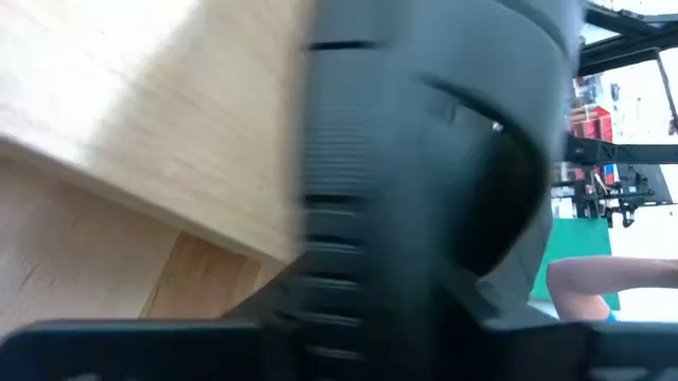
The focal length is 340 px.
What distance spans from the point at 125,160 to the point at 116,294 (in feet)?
0.186

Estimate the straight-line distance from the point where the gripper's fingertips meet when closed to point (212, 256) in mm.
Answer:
79

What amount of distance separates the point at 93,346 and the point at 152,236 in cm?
10.8

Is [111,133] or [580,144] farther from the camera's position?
[580,144]

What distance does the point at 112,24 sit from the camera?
0.092 meters

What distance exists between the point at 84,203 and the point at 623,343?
141 mm

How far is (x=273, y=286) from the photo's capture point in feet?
0.229

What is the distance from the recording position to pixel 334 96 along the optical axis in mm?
69

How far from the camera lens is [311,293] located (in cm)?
6.7

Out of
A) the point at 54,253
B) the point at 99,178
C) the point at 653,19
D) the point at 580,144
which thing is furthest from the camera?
the point at 580,144

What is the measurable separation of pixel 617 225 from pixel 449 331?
3.627m

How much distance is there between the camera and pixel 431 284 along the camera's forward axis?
0.072 m

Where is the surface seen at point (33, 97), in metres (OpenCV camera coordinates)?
(-0.070, -0.022, 0.077)

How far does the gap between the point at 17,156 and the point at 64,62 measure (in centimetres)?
3.1

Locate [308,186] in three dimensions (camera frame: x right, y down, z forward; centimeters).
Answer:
(-0.7, -0.1, 7.0)

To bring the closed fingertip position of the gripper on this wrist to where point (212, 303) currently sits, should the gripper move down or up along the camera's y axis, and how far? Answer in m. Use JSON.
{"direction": "down", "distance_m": 0.028}

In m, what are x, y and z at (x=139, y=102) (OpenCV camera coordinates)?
(-0.057, -0.026, 0.095)

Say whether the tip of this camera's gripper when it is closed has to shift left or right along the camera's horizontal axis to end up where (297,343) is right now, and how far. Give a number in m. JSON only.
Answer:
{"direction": "left", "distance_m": 0.017}

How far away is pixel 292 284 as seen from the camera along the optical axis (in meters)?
0.071

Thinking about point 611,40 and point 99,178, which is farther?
point 611,40

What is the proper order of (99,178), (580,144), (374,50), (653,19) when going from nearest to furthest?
1. (374,50)
2. (99,178)
3. (653,19)
4. (580,144)

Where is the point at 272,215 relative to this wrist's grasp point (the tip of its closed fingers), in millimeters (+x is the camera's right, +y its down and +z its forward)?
(-36, -11, 21)

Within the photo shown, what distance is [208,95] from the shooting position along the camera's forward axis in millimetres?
113

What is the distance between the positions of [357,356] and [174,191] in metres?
0.070

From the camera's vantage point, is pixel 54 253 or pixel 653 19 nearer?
pixel 54 253

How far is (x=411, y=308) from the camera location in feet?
0.224

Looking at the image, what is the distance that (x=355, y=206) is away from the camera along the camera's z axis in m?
0.068
